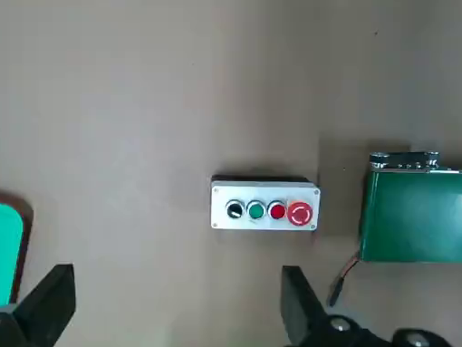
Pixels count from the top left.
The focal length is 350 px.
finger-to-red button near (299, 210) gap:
418 mm
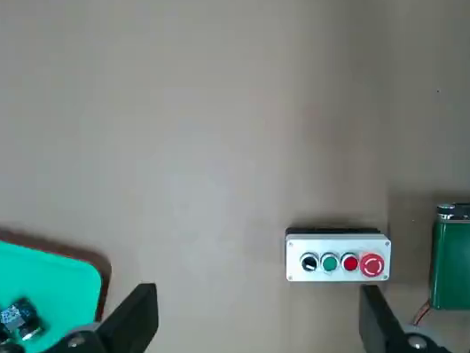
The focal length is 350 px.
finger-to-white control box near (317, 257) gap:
415 mm
